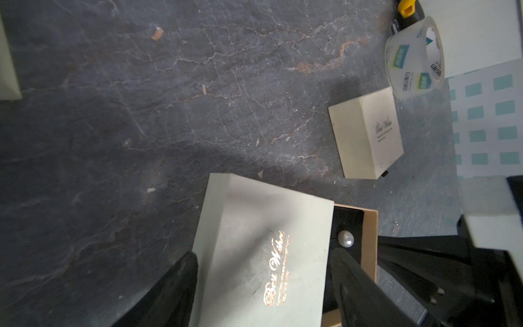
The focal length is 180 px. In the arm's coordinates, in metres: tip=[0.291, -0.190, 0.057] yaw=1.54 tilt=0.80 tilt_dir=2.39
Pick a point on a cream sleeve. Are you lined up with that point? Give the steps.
Cream sleeve: pixel (255, 226)
Going straight down, the gripper lands at: (254, 256)
Gap right in the image ≈ 0.000 m
Gap up in the image ≈ 0.015 m
Image right, in the arm's axes = (cos(yaw), sin(yaw)) = (cos(1.54), sin(1.54)) = (0.031, 1.000)
Image up, in the arm's axes = (-sin(yaw), cos(yaw)) = (-1.000, 0.031)
Move = gap right × image right + gap up × image up = 0.000 × (0.031, 1.000) + 0.015 × (-1.000, 0.031) = (-0.015, 0.000) m
Goal = tip + move = (0.291, -0.190) + (-0.015, 0.000) = (0.276, -0.190) m
Distance to move = √((-0.015)² + 0.000²) = 0.015 m
Lined up (within 0.02 m)? 0.015 < 0.02, so yes
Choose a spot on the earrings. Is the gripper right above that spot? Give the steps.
Earrings: pixel (346, 239)
Going straight down, the gripper lands at: (254, 256)
Gap right in the image ≈ 0.102 m
Gap up in the image ≈ -0.011 m (measured in the arm's xy plane; from this camera angle, the point appears above the landing spot)
Image right, in the arm's axes = (cos(yaw), sin(yaw)) = (cos(1.54), sin(1.54)) = (0.031, 1.000)
Image up, in the arm's axes = (-sin(yaw), cos(yaw)) = (-1.000, 0.031)
Move = gap right × image right + gap up × image up = 0.102 × (0.031, 1.000) + (-0.011) × (-1.000, 0.031) = (0.014, 0.102) m
Goal = tip + move = (0.291, -0.190) + (0.014, 0.102) = (0.305, -0.088) m
Distance to move = √(0.014² + 0.102²) = 0.103 m
Lined up (within 0.02 m)? 0.103 ≥ 0.02, so no
